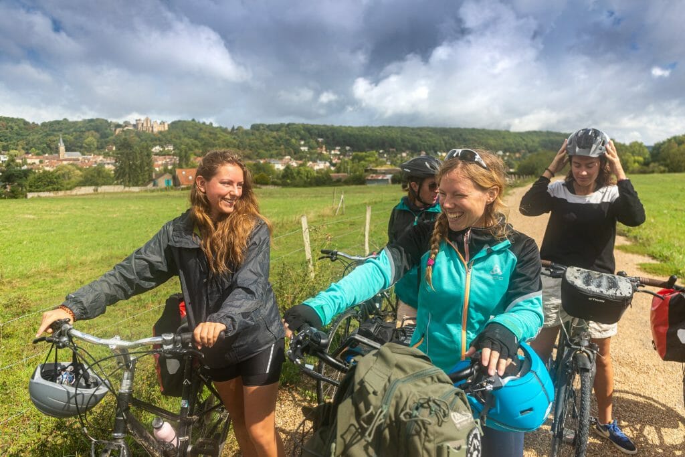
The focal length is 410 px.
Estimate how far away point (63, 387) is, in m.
1.89
